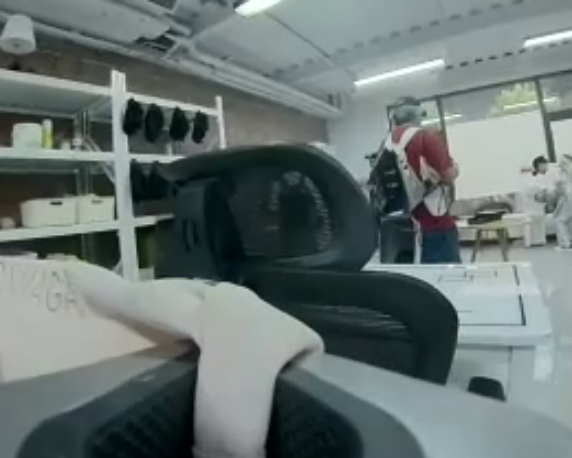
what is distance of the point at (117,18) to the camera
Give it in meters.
2.08 meters
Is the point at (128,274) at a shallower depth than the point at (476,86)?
yes
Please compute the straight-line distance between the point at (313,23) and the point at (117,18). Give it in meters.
2.15 meters
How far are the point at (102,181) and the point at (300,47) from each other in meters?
2.98 meters
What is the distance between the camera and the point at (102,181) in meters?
2.40 meters
